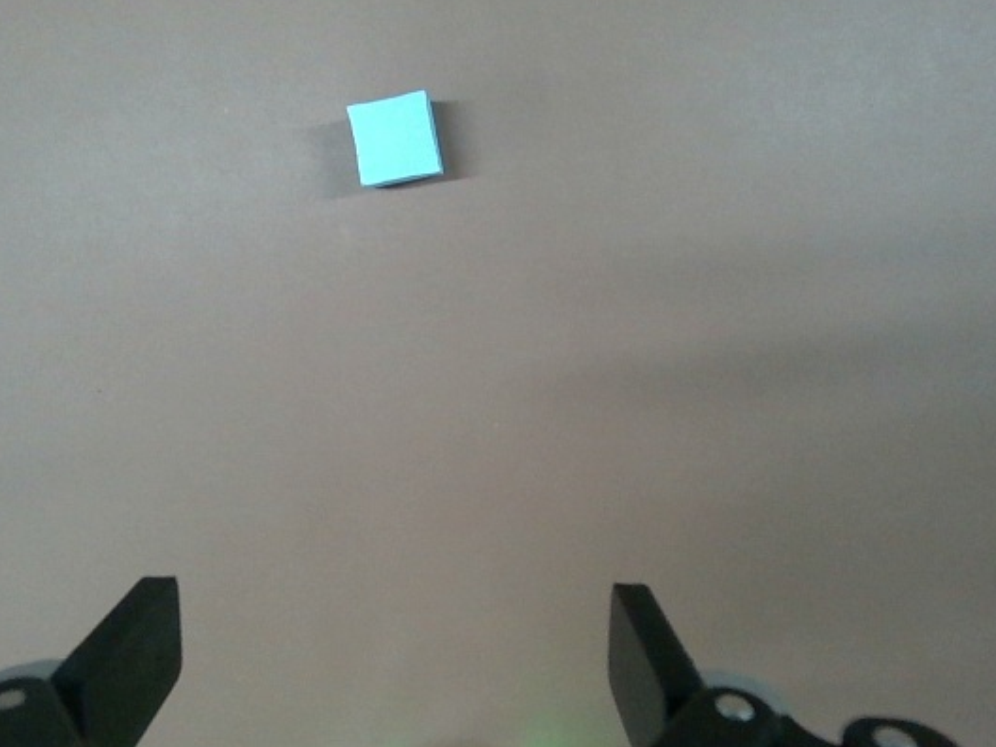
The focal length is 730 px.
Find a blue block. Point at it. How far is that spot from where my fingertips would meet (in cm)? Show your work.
Where the fingertips would meet: at (395, 626), depth ≈ 16.4 cm
Blue block: at (391, 129), depth ≈ 53.3 cm
Ahead = object depth - fingertip depth = 53.3 - 16.4 = 36.9 cm
Right of the fingertips ≈ -2.6 cm
Down from the fingertips ≈ -22.3 cm
Straight-line distance = √(ahead² + right² + down²) = √(36.9² + (-2.6)² + (-22.3)²) = 43.2 cm
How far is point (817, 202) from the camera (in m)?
0.591
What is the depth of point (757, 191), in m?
0.591
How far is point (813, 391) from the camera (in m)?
0.622
